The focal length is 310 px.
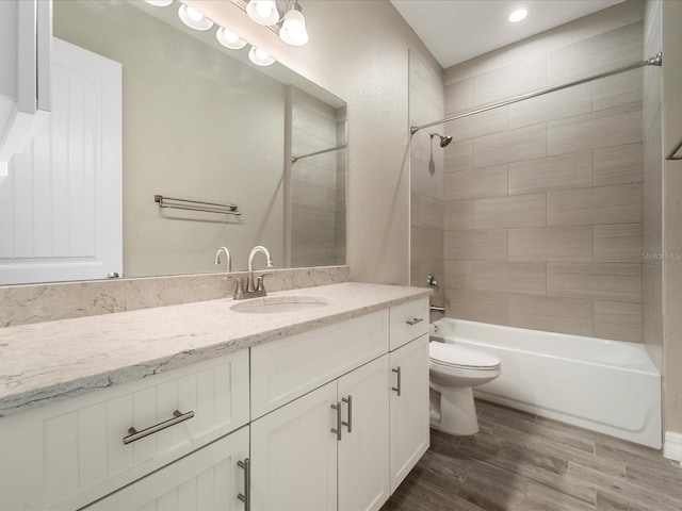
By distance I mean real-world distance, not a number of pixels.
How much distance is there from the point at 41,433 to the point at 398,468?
4.13 ft

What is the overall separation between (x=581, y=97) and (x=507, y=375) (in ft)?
7.14

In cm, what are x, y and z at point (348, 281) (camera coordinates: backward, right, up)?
(-184, 5, -16)

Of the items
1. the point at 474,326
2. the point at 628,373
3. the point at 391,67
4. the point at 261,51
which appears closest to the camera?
the point at 261,51

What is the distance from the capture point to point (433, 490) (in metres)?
1.41

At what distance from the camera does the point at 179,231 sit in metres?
1.11

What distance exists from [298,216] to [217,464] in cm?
114

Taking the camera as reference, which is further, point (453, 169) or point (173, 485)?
point (453, 169)

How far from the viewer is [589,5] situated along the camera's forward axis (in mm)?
2250

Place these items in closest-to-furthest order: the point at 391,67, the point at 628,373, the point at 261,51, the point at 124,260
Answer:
the point at 124,260
the point at 261,51
the point at 628,373
the point at 391,67

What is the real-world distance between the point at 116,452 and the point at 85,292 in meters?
0.56

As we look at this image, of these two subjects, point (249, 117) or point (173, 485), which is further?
point (249, 117)

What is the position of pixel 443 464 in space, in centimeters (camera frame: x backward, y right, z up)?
(-157, 52, -106)

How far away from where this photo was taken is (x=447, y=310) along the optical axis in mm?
2957

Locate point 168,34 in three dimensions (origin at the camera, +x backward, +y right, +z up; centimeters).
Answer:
(-109, -60, 78)

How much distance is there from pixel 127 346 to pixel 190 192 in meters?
0.68

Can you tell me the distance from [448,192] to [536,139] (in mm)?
810

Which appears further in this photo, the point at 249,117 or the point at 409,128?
the point at 409,128

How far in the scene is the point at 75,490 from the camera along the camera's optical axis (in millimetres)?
472

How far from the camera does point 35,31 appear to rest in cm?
43

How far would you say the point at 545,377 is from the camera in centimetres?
202

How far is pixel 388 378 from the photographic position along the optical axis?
1225 mm

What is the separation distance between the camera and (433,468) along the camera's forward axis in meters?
1.54
